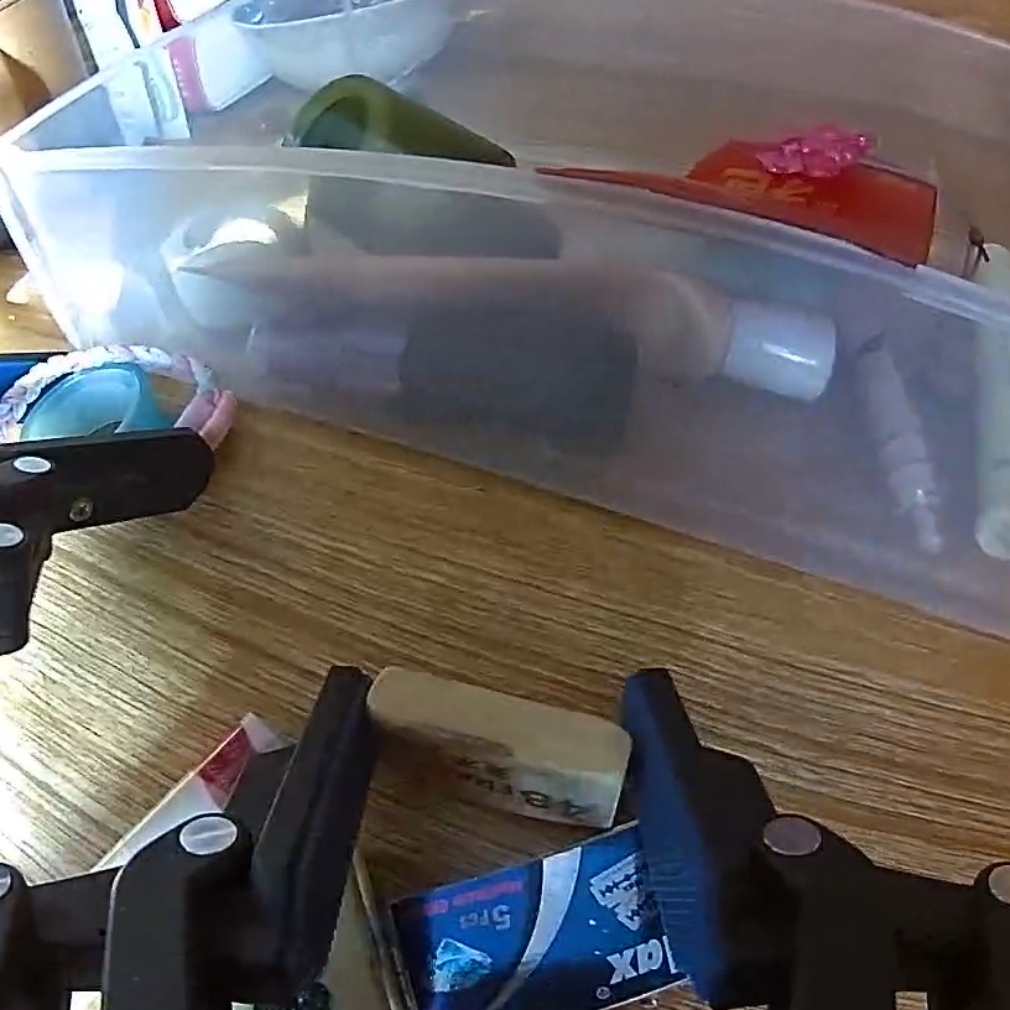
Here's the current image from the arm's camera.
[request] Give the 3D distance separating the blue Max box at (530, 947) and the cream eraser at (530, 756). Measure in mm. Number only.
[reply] 31
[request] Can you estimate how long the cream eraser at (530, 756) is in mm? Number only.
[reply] 38
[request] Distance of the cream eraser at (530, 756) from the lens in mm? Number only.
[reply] 104
